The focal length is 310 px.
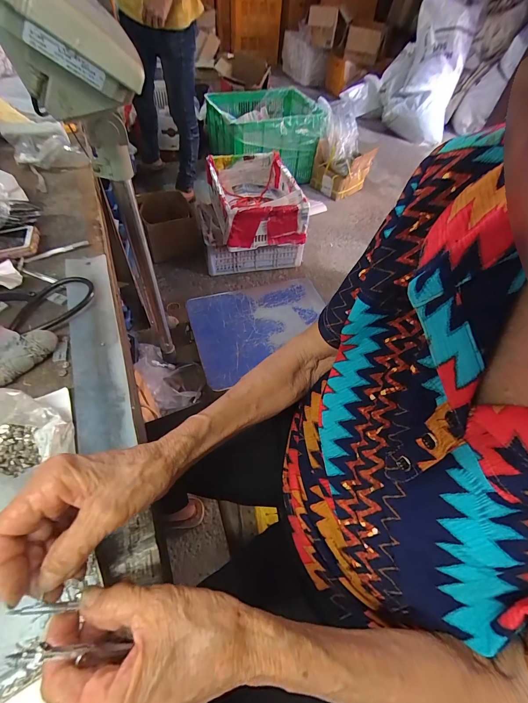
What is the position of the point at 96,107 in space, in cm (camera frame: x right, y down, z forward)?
(-23.1, -33.7, 42.9)

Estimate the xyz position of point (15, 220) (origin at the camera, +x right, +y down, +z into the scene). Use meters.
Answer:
(-0.365, -0.192, 0.457)

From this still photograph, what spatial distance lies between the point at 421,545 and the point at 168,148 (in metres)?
2.557

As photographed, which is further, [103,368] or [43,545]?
[103,368]

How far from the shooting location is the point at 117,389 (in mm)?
330

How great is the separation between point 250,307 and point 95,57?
2.714 ft

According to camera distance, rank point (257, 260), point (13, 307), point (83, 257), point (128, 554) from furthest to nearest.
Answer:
point (257, 260) → point (83, 257) → point (13, 307) → point (128, 554)

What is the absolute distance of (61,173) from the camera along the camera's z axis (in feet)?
2.053

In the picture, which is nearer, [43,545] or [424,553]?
[43,545]

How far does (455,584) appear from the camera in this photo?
0.719 feet

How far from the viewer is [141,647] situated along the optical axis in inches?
6.19

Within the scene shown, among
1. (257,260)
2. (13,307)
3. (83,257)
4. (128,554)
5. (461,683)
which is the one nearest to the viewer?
(461,683)

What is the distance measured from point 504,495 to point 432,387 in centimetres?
7.3

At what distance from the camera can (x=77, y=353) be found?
0.359 m

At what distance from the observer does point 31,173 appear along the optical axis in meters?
0.603

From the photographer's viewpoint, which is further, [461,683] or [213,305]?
[213,305]

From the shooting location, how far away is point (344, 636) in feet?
0.675

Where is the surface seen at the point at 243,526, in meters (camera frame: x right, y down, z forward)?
(-0.030, 0.261, 0.463)

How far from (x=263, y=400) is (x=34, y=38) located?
49.7cm

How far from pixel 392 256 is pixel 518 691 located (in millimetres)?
294

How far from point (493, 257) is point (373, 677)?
0.248m

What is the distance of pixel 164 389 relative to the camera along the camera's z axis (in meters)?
1.021

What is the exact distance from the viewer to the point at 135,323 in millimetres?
1276
